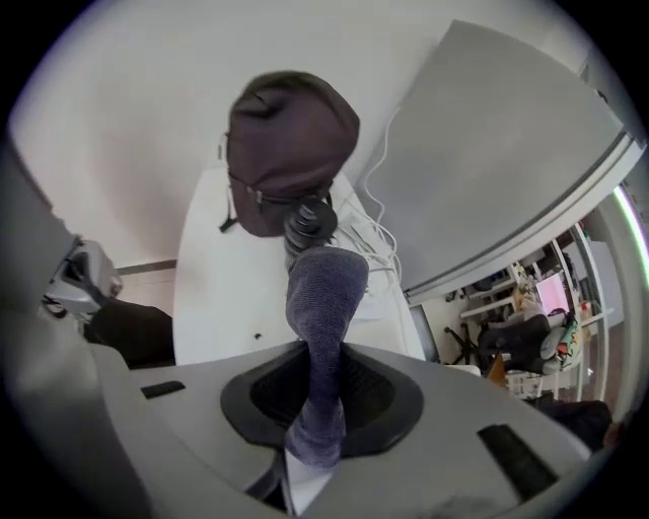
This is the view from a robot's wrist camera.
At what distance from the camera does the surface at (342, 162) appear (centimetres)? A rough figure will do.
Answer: Approximately 28 centimetres.
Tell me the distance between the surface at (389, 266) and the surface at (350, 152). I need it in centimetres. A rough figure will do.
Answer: Approximately 33 centimetres.
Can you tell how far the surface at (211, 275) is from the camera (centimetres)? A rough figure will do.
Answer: Approximately 32 centimetres.
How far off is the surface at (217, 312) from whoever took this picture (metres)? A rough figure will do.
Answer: Approximately 0.29 metres.
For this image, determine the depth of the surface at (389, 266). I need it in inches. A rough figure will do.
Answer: Approximately 18 inches.
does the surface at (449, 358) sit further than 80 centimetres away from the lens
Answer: Yes.
